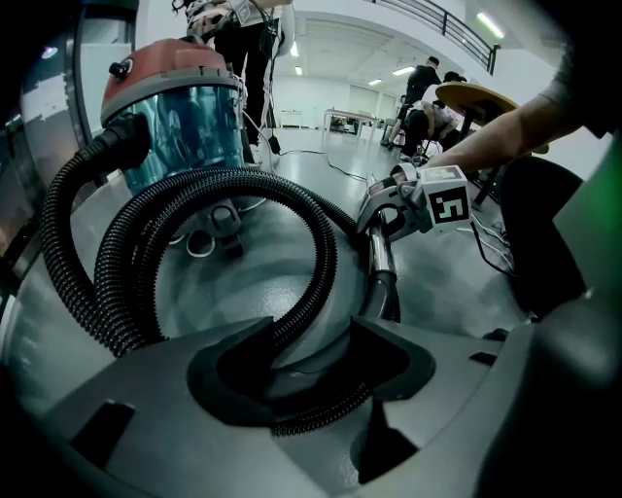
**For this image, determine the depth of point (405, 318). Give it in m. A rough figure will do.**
Approximately 0.23 m.

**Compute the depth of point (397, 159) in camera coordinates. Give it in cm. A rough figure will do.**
Approximately 141 cm.

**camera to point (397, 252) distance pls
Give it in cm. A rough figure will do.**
Approximately 35 cm.

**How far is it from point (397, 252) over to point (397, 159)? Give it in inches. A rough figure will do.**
Approximately 65 in.

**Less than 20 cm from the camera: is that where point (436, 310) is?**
No.

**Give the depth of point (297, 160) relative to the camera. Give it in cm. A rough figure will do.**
Approximately 82 cm.

